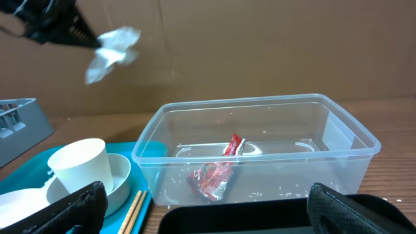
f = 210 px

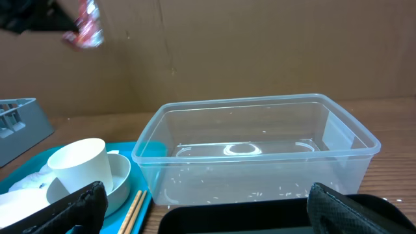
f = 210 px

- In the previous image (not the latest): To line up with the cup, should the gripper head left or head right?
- Left.
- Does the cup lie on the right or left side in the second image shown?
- Left.
